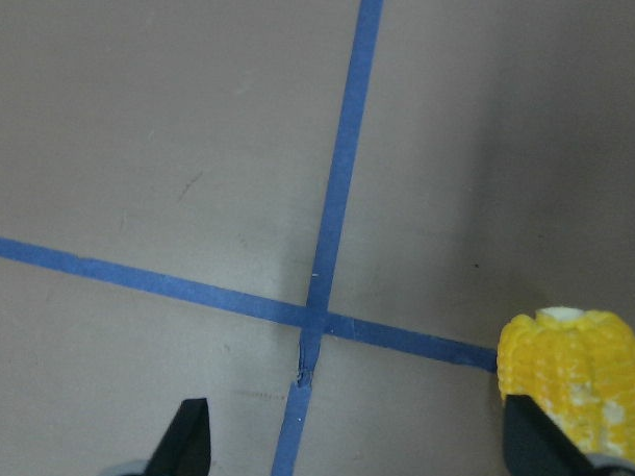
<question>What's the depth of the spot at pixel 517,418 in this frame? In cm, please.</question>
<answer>roughly 13.6 cm</answer>
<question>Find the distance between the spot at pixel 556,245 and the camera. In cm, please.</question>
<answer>roughly 20.8 cm</answer>
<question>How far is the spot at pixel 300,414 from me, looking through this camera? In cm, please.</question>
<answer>roughly 22.4 cm</answer>
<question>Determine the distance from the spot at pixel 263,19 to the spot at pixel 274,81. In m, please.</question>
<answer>roughly 0.029 m</answer>
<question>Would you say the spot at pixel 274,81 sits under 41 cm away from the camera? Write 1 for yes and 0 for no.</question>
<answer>1</answer>
